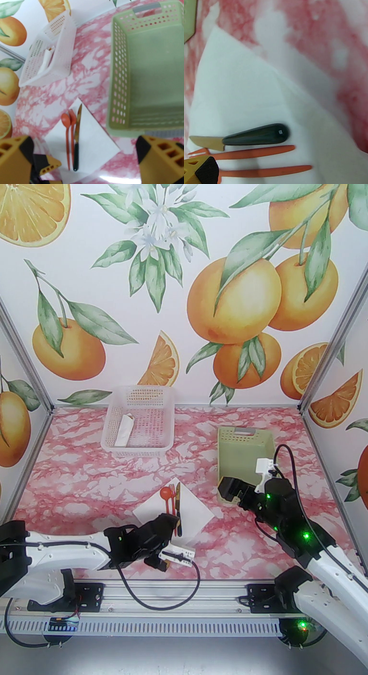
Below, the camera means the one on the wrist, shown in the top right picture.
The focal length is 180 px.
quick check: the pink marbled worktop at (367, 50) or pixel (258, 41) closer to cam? the pink marbled worktop at (367, 50)
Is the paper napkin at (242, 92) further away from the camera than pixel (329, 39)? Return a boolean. true
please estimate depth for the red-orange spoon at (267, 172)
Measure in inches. 5.6 in
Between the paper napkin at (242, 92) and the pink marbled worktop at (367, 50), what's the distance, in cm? 10.7 cm
